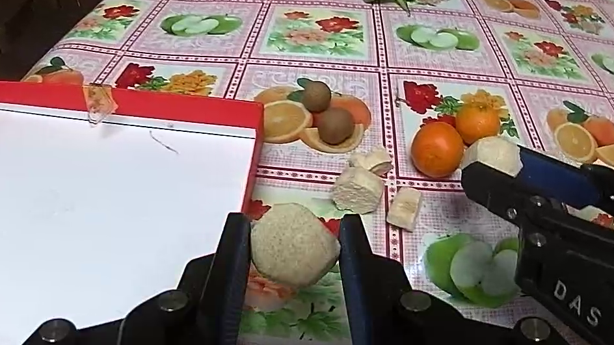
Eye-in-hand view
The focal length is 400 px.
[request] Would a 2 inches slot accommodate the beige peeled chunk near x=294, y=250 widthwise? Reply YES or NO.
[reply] YES
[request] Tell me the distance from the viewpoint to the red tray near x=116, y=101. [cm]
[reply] Roughly 26.3 centimeters
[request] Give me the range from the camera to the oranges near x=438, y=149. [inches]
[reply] Roughly 9.2 inches
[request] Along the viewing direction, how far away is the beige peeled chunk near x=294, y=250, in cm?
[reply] Roughly 11.3 centimeters
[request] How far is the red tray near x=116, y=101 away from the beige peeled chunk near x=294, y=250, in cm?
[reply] Roughly 20.2 centimeters
